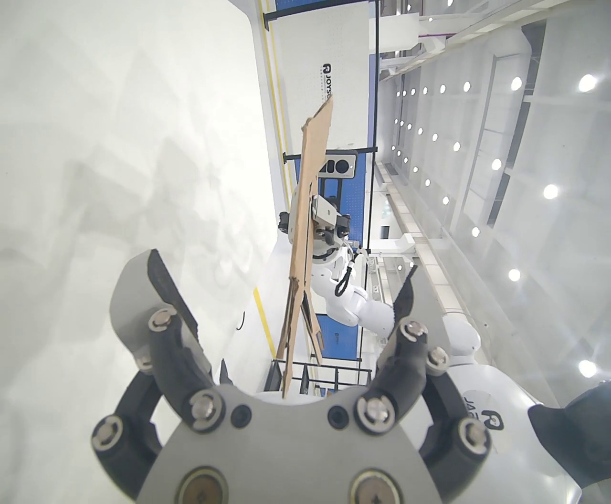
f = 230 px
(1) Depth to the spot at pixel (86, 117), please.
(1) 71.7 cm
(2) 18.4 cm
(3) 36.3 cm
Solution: 2
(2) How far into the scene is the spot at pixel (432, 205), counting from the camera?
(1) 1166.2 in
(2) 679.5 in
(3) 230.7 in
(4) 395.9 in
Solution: 3
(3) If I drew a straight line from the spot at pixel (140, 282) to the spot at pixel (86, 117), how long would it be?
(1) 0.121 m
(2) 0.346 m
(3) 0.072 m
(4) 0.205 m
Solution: 4
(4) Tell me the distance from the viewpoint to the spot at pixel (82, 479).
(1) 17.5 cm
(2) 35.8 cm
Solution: 1
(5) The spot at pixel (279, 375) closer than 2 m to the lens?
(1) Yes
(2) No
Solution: 2
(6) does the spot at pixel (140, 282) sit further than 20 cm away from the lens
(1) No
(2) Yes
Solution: 1
